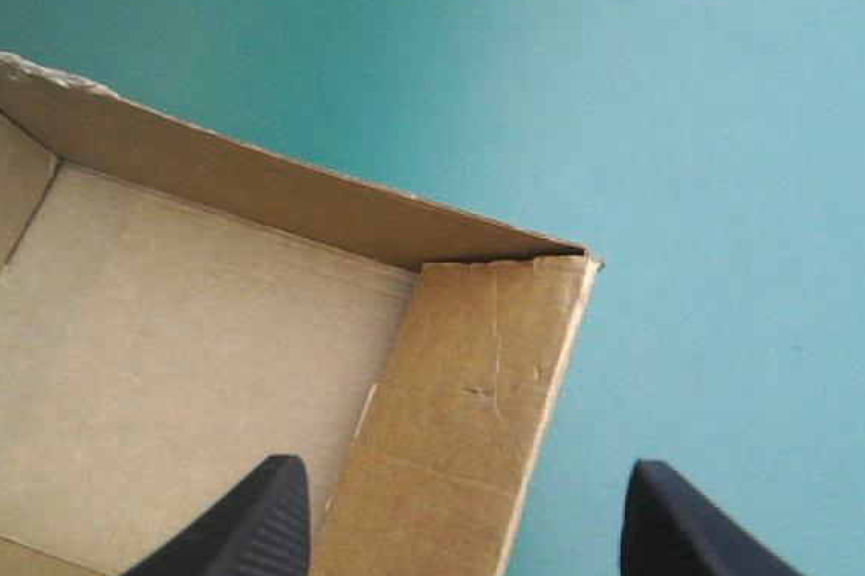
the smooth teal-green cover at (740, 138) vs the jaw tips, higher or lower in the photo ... higher
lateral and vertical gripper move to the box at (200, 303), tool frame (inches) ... left 5 / down 2
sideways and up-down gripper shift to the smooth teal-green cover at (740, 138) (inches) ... right 6 / up 1
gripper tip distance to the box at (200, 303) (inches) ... 11
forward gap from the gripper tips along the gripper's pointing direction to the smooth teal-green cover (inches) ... 12
